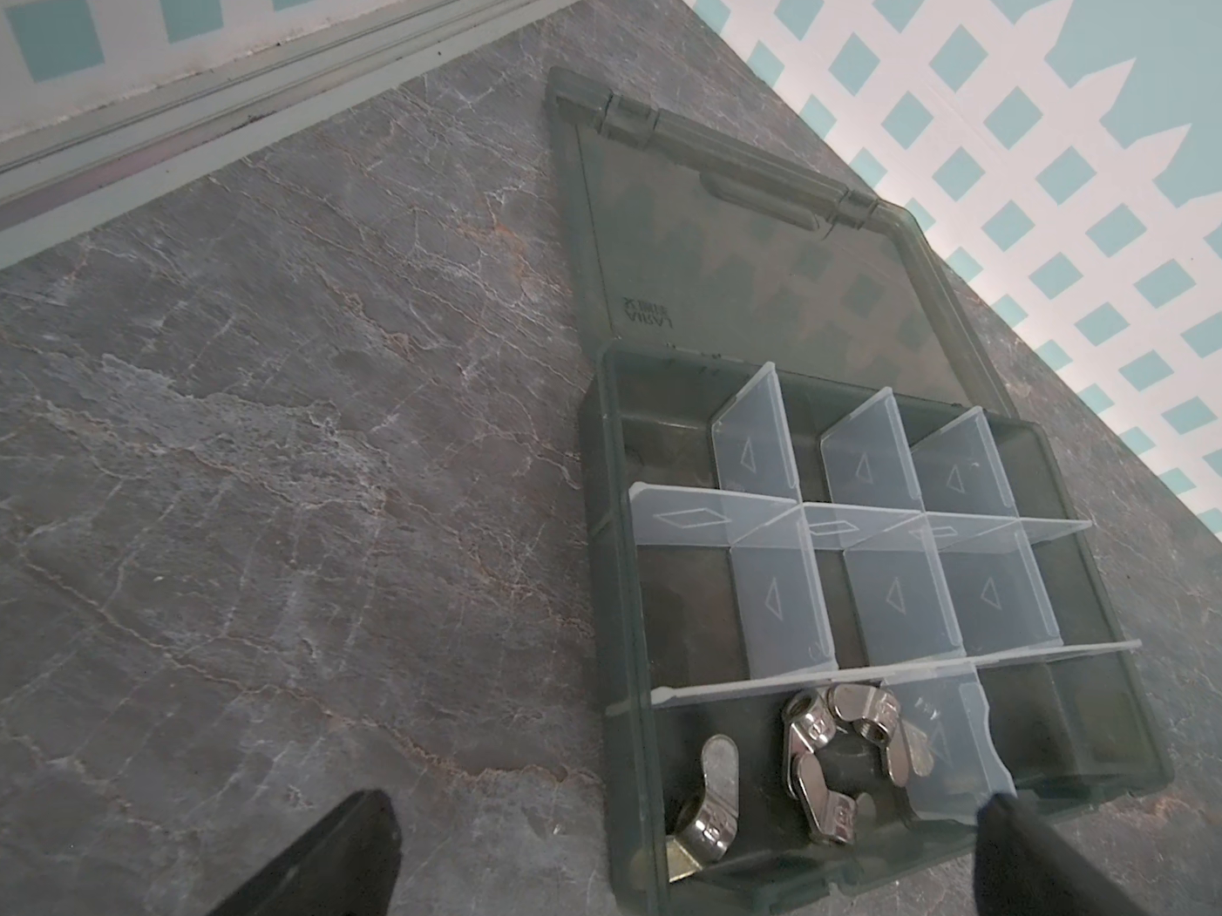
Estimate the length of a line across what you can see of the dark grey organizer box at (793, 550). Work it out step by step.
Real span ≈ 40.2 cm
Edge pixels: (634, 101), (907, 872)
Span in the image = √((907 − 634)² + (872 − 101)²) = 818 px
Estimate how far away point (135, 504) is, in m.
0.184
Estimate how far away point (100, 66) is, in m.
0.262
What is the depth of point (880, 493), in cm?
29.2
